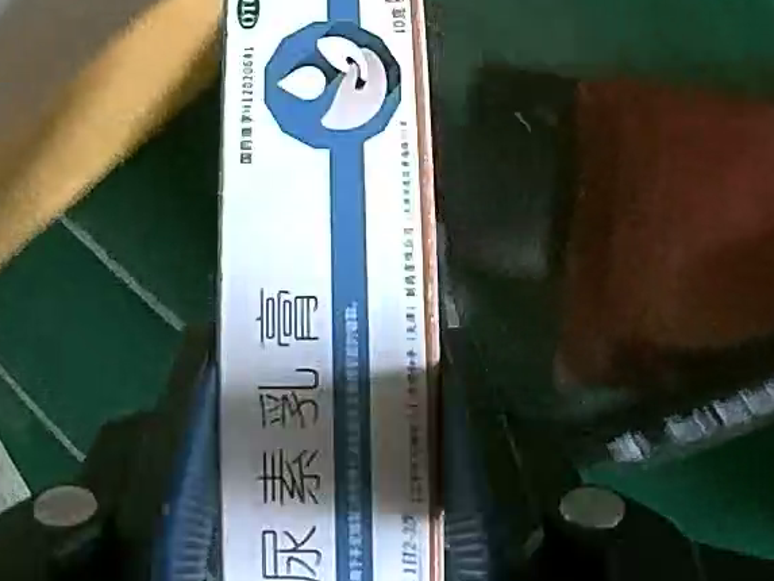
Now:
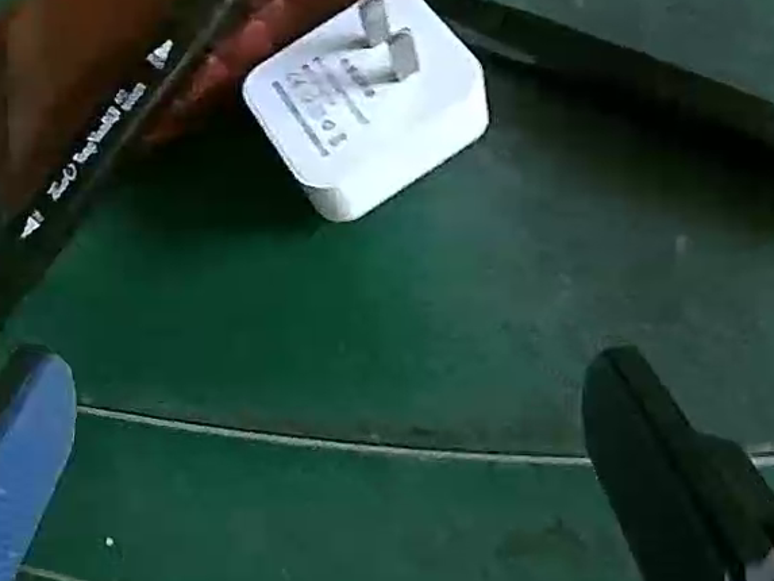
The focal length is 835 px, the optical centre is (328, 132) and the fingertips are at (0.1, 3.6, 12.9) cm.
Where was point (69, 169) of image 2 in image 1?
[705, 416]
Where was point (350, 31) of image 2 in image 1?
out of view
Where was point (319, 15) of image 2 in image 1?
out of view
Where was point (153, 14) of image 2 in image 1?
out of view
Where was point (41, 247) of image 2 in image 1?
[614, 459]
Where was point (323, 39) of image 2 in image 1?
out of view
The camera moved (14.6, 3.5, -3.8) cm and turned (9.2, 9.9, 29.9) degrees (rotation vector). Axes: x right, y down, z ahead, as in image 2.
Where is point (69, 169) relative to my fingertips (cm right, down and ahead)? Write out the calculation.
Same point in image 1: (705, 416)
Lens distortion: too large to triangulate
Depth: about 20.3 cm
Right of the camera: about -6.5 cm
Down from the camera: about 0.9 cm
From the fingertips = (right, down, depth) - fingertips = (-6.5, 0.9, 20.3) - (0.1, 3.6, 12.9) = (-6.6, -2.7, 7.4) cm
Between the fingers? no
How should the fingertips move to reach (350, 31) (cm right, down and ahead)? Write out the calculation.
Same point in image 1: out of view, so can't triangulate
Depth: about 20.3 cm
Right of the camera = (x - centre x) * depth / focal length = (350 - 328) * 20.3 / 835 = 0.5 cm
Down from the camera = (y - centre y) * depth / focal length = (31 - 132) * 20.3 / 835 = -2.5 cm
From the fingertips = (right, down, depth) - fingertips = (0.5, -2.5, 20.3) - (0.1, 3.6, 12.9) = (0.4, -6.1, 7.4) cm
Between the fingers? no
